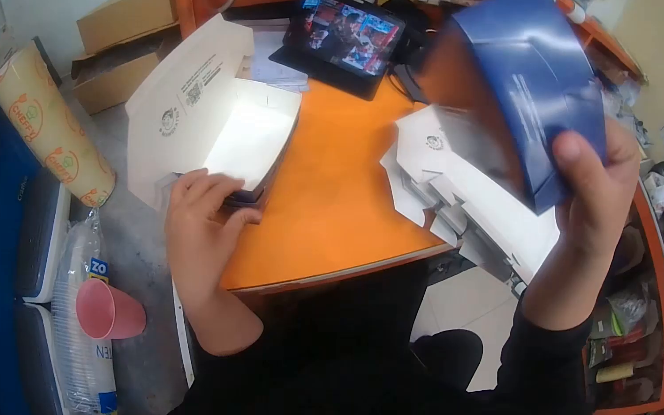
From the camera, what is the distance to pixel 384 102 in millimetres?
557

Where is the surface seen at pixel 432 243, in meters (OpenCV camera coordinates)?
(0.161, 0.059, 0.419)

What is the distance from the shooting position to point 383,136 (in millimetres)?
512

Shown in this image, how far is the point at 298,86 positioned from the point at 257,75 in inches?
3.57

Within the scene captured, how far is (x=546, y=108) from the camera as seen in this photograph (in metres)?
0.090

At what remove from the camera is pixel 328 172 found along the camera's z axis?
0.457 metres

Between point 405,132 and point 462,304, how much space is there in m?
1.028

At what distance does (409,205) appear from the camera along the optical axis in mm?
396

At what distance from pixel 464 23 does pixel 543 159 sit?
74 mm

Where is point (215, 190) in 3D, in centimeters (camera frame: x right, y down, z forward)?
(-12.2, -1.6, 26.9)

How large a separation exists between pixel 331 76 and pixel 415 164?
315 millimetres

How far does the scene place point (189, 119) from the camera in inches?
12.06

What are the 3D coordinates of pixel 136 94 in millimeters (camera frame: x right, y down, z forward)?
(-196, -107, 203)

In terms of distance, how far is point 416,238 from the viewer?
41.9cm

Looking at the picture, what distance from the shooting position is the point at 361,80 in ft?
1.881

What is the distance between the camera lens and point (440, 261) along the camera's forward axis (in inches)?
43.03
